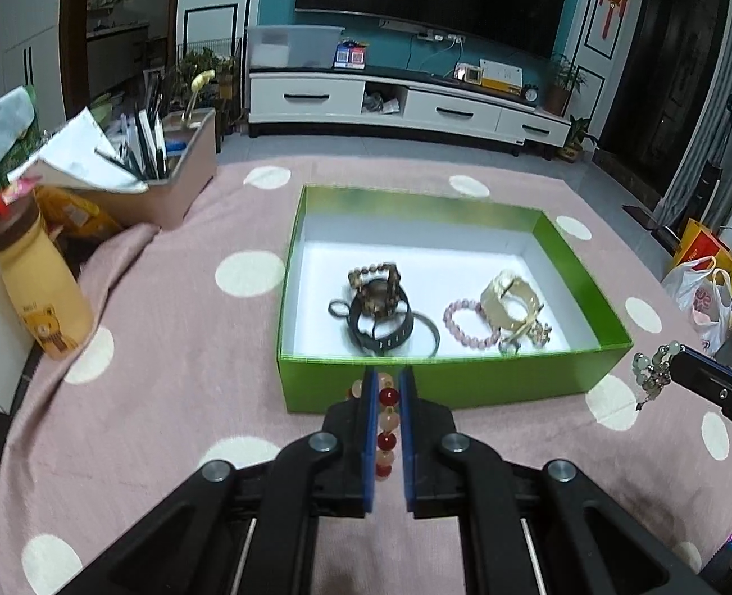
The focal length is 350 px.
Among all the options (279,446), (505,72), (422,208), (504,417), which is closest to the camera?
(279,446)

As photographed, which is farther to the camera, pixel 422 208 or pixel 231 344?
pixel 422 208

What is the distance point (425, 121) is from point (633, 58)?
6.670 ft

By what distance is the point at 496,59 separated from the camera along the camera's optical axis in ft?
5.718

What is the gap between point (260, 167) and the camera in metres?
0.491

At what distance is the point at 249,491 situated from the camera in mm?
69

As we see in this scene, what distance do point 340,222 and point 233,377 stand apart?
0.635 ft

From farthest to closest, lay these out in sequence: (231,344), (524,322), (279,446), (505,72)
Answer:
(505,72), (524,322), (231,344), (279,446)

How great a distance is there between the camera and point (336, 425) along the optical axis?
0.091m

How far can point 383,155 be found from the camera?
5.471 feet

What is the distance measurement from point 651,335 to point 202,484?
1.621ft

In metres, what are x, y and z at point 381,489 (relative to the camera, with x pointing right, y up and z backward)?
(0.009, -0.128, -0.206)

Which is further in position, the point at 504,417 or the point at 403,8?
the point at 403,8

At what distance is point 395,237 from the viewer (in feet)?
1.241

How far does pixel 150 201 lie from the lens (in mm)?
335

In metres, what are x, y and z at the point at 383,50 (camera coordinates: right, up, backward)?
(0.082, 1.471, -1.675)

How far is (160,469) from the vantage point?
18.9cm

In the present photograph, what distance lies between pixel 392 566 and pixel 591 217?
0.644 m

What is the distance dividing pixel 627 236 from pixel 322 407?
1.983 metres

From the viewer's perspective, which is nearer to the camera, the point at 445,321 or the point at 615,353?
the point at 615,353

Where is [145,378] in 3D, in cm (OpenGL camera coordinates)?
(-18.1, -6.7, -23.6)

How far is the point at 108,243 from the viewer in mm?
308

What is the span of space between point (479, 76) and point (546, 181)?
1.689 metres
